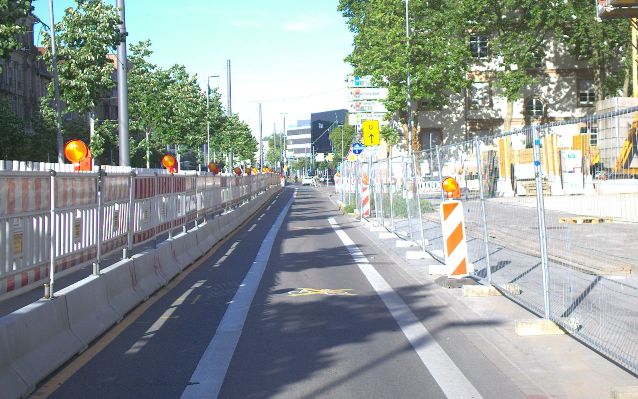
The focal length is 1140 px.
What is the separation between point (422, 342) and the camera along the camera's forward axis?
35.2 ft

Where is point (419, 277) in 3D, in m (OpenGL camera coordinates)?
(1.61, -1.27, -17.90)

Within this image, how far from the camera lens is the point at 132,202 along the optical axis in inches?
520

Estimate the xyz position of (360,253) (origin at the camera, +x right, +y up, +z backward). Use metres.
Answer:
(0.88, -1.18, -23.16)

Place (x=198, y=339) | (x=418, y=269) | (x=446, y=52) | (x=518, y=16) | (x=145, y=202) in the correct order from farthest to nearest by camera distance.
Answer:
(x=518, y=16), (x=446, y=52), (x=418, y=269), (x=145, y=202), (x=198, y=339)

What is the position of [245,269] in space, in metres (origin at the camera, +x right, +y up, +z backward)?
(-1.18, -1.22, -18.84)

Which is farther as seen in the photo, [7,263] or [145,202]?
[145,202]

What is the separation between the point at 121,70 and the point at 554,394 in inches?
818

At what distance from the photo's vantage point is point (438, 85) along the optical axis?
69.5 metres

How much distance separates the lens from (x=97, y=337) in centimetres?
1019

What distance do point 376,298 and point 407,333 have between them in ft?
10.5

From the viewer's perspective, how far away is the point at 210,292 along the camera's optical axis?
591 inches

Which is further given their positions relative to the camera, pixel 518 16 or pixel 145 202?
pixel 518 16

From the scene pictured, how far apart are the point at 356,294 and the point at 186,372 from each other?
6.23 metres

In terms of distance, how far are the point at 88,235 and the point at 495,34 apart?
68.1 meters

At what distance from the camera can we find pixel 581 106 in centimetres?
7627

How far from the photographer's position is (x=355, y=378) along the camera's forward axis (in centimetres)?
888

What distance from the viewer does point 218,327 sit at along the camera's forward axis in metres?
11.6

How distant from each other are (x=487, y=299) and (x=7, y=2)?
28.3ft

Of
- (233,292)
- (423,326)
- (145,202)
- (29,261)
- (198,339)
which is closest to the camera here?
(29,261)

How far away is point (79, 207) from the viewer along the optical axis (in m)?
10.2

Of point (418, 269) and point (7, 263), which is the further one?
point (418, 269)

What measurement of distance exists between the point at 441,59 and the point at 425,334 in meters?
59.6
